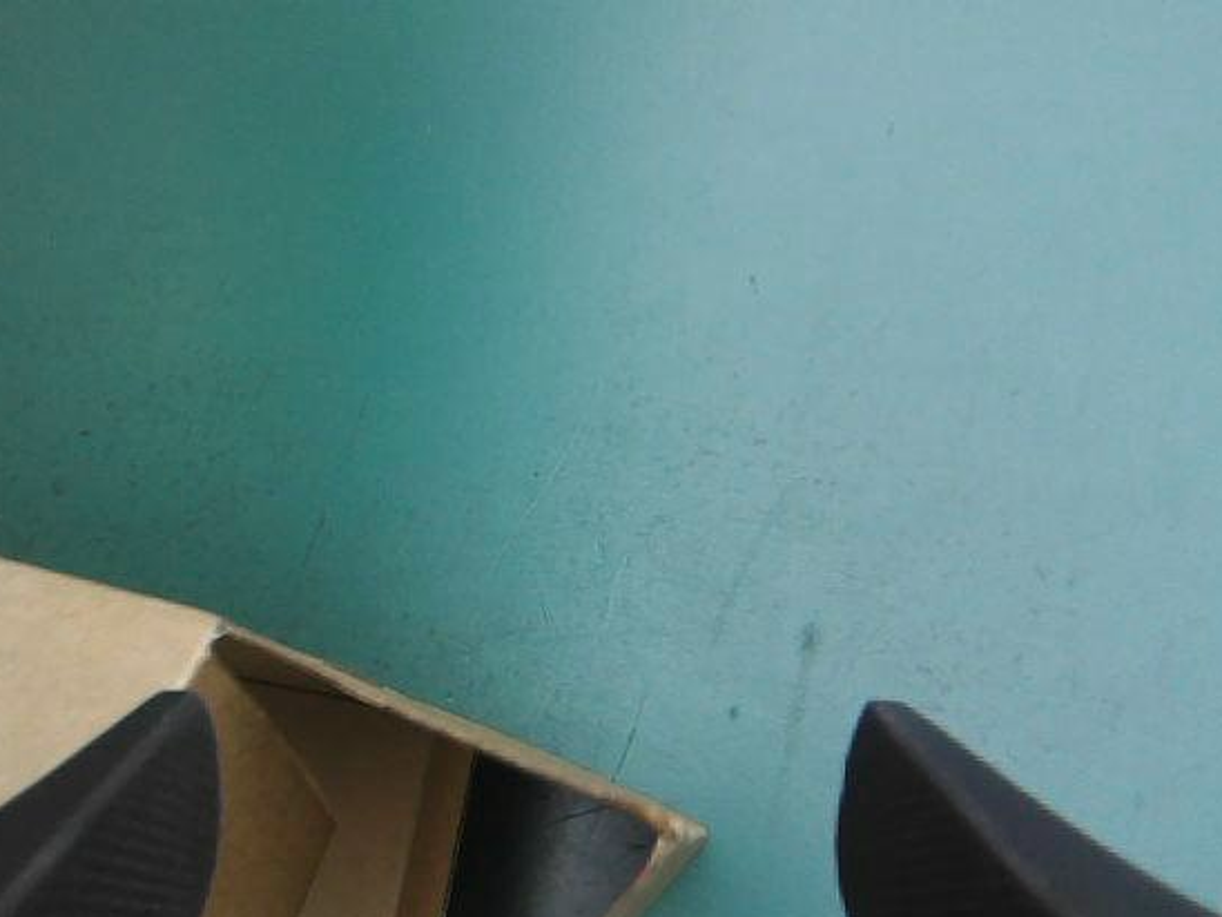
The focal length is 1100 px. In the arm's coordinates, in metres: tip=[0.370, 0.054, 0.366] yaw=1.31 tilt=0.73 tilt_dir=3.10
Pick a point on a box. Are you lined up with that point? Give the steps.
Box: at (422, 880)
Going straight down, the gripper lands at: (664, 850)
Offset right in the image ≈ -0.086 m
Offset up in the image ≈ -0.012 m
Image right, in the arm's axes = (cos(yaw), sin(yaw)) = (cos(1.31), sin(1.31)) = (0.258, 0.966)
Image up, in the arm's axes = (-sin(yaw), cos(yaw)) = (-0.966, 0.258)
Move = offset right · image right + offset up · image up = -0.086 · (0.258, 0.966) + (-0.012) · (-0.966, 0.258) = (-0.011, -0.086) m
Target = tip + move = (0.370, 0.054) + (-0.011, -0.086) = (0.359, -0.032) m
Length of the move = √((-0.011)² + (-0.086)²) = 0.087 m
Lined up (within 0.02 m)? 0.087 ≥ 0.02, so no
